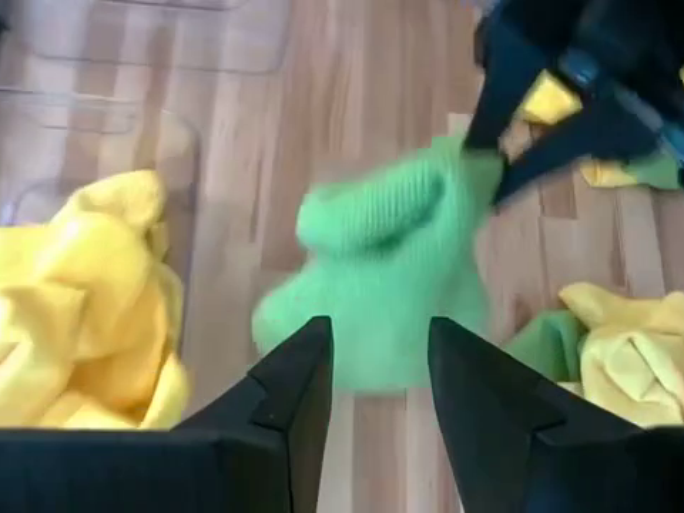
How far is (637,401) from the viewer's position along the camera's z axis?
1.145 feet

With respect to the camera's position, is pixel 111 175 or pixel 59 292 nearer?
pixel 59 292

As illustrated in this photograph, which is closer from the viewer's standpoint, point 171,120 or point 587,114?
point 587,114

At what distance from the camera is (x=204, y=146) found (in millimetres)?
410

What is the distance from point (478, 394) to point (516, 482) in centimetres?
1.5

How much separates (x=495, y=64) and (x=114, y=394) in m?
0.276

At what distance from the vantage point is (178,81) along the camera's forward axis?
42.3cm

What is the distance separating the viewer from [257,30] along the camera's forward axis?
45.2cm

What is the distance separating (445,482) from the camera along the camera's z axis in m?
0.367

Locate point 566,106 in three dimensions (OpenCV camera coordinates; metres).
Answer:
(0.215, -0.144, 0.439)

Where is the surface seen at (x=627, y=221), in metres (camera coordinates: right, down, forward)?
(0.290, -0.035, 0.465)

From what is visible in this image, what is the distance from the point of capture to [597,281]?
1.445 feet

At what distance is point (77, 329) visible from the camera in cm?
27.5

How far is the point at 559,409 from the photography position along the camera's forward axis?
0.063 m

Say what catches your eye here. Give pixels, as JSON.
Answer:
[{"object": "green towel", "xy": [382, 271]}]

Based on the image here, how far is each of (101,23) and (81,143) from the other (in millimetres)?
124

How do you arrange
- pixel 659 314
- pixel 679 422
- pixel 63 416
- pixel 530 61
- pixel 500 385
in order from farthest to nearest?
pixel 659 314 → pixel 679 422 → pixel 63 416 → pixel 530 61 → pixel 500 385

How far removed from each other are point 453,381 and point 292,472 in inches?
1.49
